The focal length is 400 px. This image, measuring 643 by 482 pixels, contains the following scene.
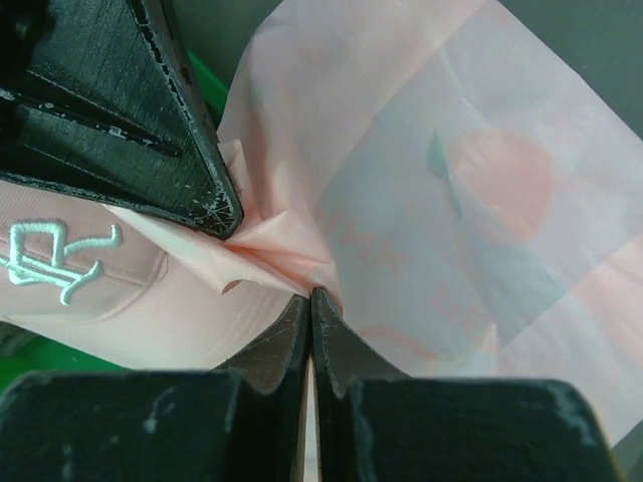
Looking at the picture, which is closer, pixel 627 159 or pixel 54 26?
pixel 54 26

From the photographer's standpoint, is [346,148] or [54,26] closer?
[54,26]

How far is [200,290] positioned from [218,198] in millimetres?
85

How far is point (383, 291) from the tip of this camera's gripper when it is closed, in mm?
102

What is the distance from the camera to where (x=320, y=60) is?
245 mm

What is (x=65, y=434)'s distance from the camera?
0.030m

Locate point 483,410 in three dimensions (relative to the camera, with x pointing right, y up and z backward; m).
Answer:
(0.013, -0.014, -0.032)

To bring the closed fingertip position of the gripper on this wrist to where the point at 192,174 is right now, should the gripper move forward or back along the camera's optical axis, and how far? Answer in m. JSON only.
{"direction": "back", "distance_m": 0.023}

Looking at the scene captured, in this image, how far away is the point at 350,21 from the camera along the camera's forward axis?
24.3cm

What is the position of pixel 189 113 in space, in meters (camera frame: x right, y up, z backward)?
(-0.038, 0.038, -0.114)

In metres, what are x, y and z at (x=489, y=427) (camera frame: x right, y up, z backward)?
(0.013, -0.015, -0.031)

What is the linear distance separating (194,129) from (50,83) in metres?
0.037

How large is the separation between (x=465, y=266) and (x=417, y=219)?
41 mm

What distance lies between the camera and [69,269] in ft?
0.534

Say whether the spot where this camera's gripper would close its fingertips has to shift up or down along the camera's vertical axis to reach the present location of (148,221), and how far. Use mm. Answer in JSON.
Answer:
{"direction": "up", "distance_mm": 28}

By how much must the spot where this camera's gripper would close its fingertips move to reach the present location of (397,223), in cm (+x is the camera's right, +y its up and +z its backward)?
(5.0, 3.3, -9.1)

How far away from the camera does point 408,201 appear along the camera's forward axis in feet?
0.786

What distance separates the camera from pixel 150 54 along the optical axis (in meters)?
0.102

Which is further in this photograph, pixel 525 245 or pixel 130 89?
pixel 525 245

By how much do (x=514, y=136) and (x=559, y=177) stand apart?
36mm

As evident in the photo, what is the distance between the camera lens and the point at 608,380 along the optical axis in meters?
0.230

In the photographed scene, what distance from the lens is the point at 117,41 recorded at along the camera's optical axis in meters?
0.100

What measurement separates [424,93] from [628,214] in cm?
14.0

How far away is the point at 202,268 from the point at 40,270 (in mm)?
71

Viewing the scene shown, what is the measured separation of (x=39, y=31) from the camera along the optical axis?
9.5 cm
